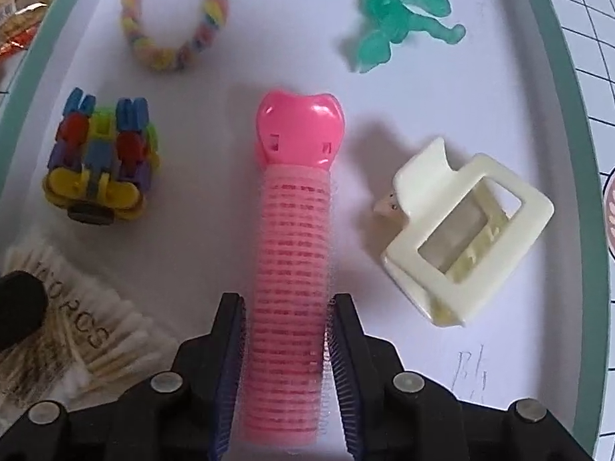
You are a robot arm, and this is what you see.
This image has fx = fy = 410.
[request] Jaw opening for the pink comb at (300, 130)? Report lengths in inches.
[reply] Something like 0.8 in.
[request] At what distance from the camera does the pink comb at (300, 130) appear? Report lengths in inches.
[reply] 4.8 in from the camera.
